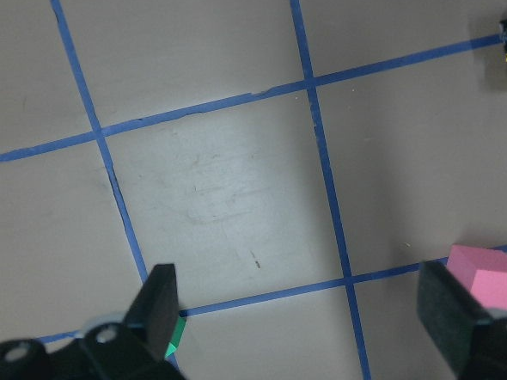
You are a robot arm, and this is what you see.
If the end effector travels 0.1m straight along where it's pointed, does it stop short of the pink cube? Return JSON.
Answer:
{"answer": true}
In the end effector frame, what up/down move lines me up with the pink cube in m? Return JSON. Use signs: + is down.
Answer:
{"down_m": 0.125}
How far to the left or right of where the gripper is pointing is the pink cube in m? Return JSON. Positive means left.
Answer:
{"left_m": -0.220}
